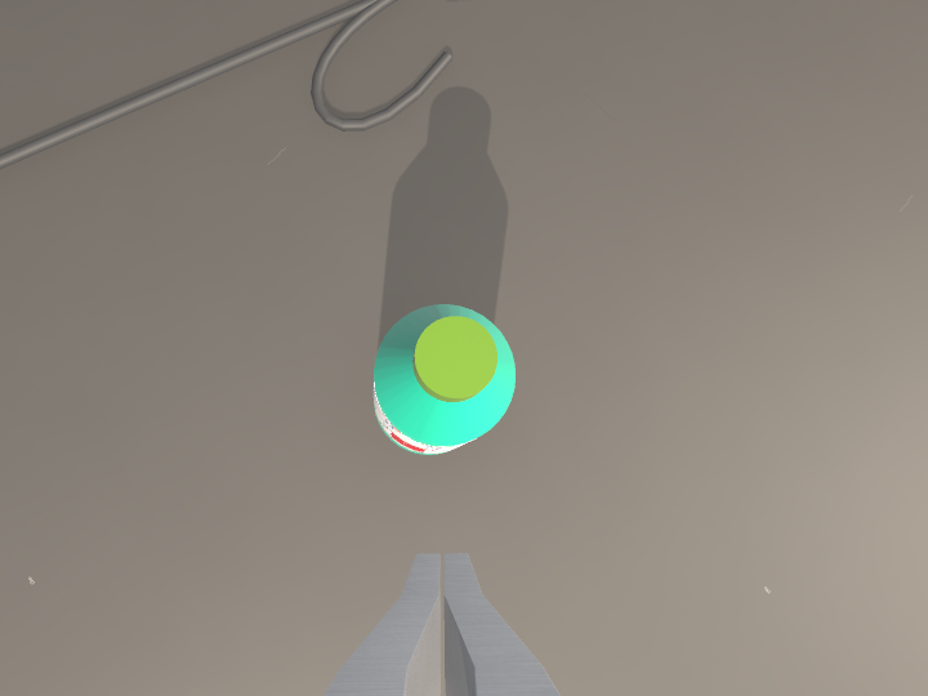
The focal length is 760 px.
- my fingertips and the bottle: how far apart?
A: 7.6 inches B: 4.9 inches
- B
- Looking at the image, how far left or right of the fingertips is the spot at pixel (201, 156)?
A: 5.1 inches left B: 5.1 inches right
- A
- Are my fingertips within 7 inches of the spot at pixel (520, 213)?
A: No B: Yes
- A
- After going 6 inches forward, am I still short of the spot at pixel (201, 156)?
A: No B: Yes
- B
